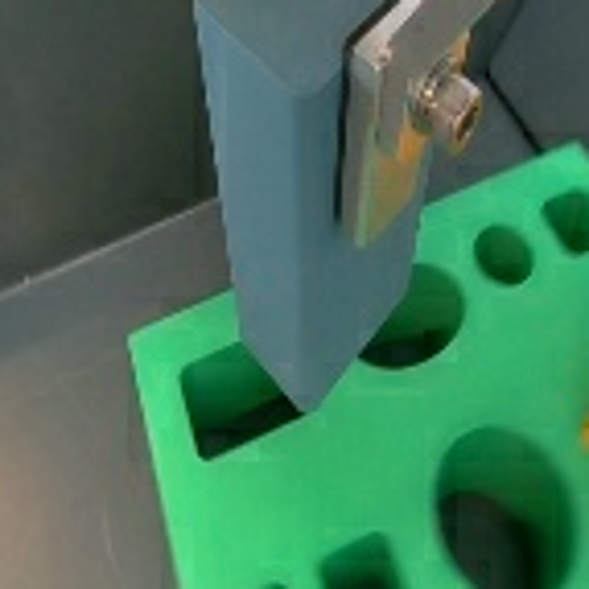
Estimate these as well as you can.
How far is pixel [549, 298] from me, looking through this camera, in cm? About 28.2 cm from the camera.
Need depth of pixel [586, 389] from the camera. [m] Around 0.263 m.
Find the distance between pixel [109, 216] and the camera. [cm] Estimated at 35.3 cm.
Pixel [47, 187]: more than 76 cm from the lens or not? no
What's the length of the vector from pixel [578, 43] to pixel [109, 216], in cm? roughly 27.8 cm
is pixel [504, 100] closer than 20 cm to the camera no
